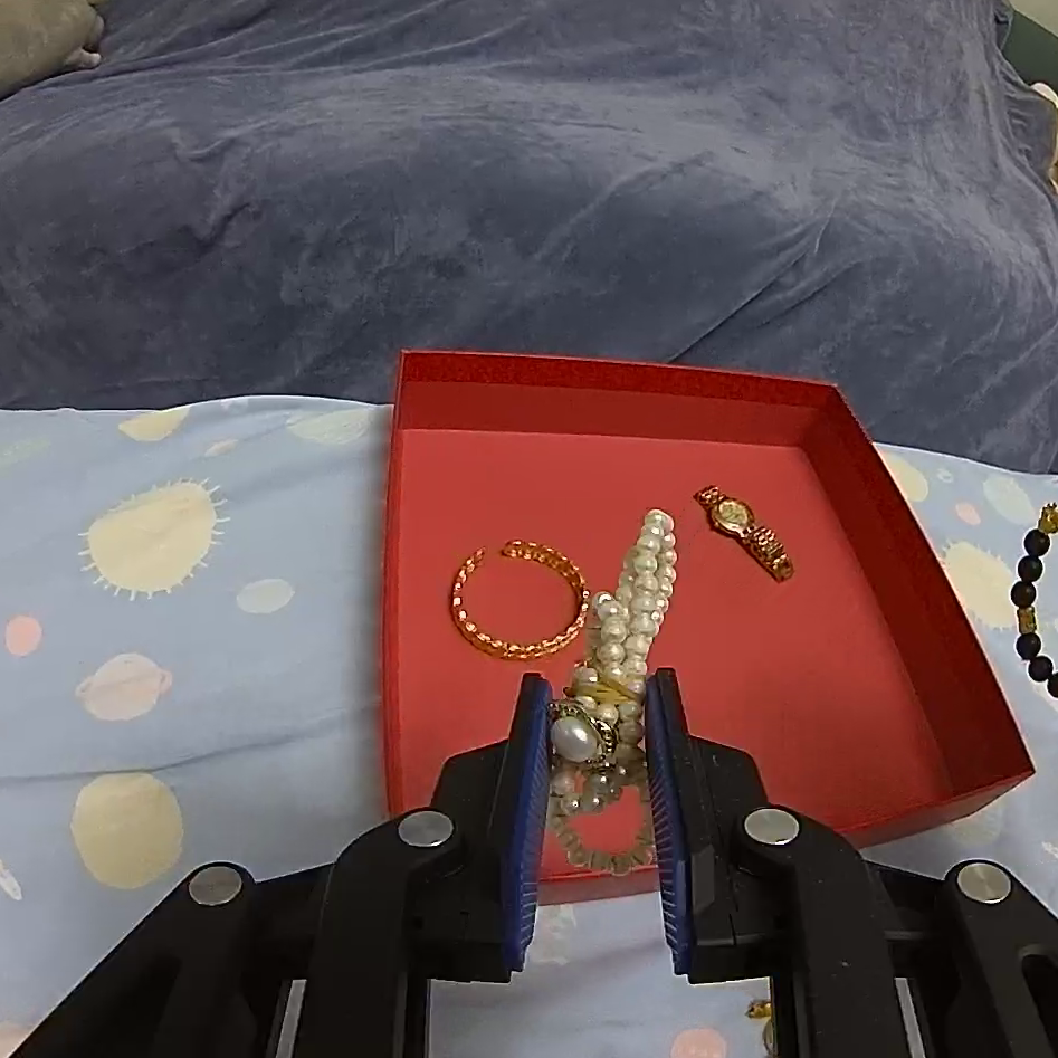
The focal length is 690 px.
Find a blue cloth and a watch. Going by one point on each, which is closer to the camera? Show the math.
Blue cloth: at (423, 79), depth ≈ 74.8 cm
Watch: at (727, 513), depth ≈ 34.5 cm
Comparison: 34.5 < 74.8
Closer to the camera: watch
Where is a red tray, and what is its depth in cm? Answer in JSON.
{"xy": [852, 679], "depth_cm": 30.0}
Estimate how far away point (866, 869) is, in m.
0.068
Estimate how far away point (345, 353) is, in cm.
71.7
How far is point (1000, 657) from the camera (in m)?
0.333
